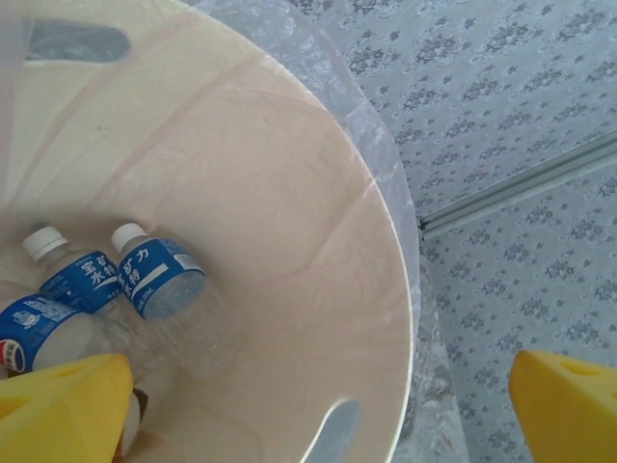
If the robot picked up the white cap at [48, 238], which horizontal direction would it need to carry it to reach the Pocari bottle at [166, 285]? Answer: right
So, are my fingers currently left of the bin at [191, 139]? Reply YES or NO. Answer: NO
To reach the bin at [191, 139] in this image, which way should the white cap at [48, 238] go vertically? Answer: up
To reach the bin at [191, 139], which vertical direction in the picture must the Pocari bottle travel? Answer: up
